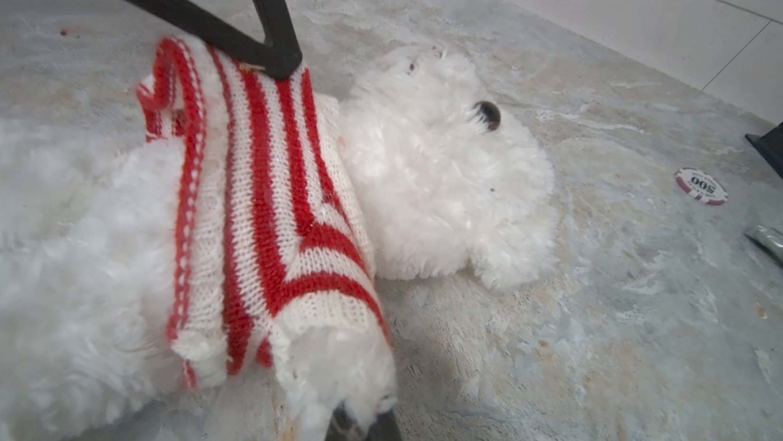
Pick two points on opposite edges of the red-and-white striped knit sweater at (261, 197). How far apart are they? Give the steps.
Actual size ≈ 6.2 cm
Endpoints: (178, 213), (349, 181)
Size in the image = √((349 − 178)² + (213 − 181)²) = 174 px
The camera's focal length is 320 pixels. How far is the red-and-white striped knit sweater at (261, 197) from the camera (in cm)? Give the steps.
Distance = focal length × actual size / size in the image = 320 × 6.2 / 174 = 11.4 cm
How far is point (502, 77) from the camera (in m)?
0.359
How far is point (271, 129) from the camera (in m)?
0.132
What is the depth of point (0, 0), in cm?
33.3
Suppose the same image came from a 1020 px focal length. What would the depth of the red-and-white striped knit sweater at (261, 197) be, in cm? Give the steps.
Distance = focal length × actual size / size in the image = 1020 × 6.2 / 174 = 36.3 cm
